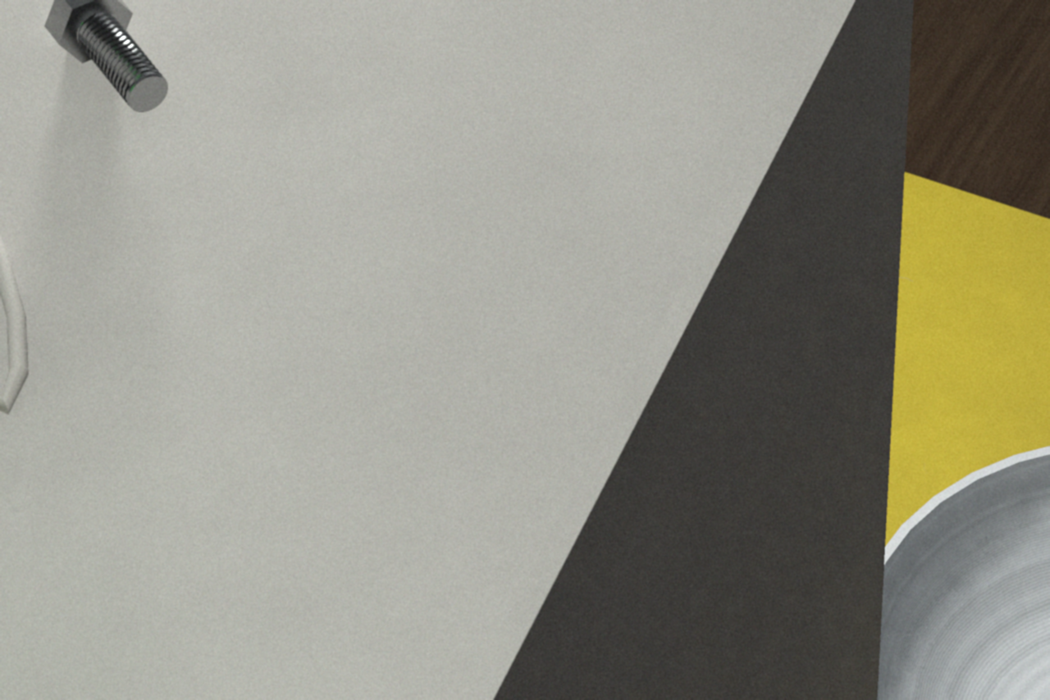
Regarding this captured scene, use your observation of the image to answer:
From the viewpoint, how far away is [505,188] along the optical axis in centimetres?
56.0

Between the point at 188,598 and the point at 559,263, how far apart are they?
0.088 m

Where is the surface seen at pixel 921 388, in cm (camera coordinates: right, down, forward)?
(13.2, 1.3, 112.1)

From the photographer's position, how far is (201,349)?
0.537m

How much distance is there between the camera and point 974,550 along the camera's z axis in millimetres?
1033

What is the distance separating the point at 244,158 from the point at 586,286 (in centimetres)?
6.6

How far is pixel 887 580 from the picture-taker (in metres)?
1.007

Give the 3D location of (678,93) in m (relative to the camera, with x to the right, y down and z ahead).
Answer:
(0.026, -0.044, 0.574)

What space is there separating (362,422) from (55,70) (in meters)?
0.102

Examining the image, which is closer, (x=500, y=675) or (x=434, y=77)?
(x=500, y=675)

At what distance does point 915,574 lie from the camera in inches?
40.10

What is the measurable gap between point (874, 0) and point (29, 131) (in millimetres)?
152

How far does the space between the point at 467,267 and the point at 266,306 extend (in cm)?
3.3

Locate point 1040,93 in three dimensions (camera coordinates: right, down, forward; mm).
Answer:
(392, -195, 2556)

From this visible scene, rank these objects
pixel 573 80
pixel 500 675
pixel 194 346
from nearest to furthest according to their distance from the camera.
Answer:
pixel 500 675
pixel 194 346
pixel 573 80

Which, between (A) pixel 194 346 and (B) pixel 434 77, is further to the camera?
(B) pixel 434 77

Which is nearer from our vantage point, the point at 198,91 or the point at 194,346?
the point at 194,346

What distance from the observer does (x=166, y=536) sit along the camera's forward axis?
0.511m

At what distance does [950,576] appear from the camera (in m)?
1.028

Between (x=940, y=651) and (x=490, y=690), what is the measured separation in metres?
0.552

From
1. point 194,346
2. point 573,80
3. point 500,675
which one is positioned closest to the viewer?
point 500,675

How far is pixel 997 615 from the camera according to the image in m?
1.035

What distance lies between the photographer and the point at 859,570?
0.727m
